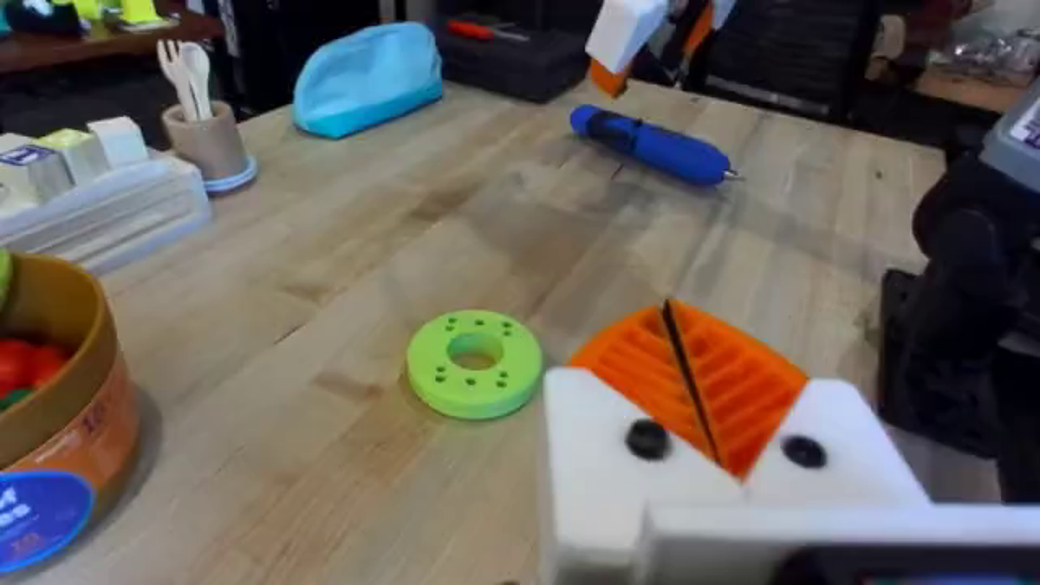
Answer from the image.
Let me check the distance from the screwdriver at (680, 155) to the blue pouch at (369, 78). (Unit: mm)
371 millimeters
Looking at this photo, what's the depth of the green disc at (475, 355), in mm?
408 millimeters
How far back from the lens is the blue pouch at (369, 78), in mm?
700 millimeters
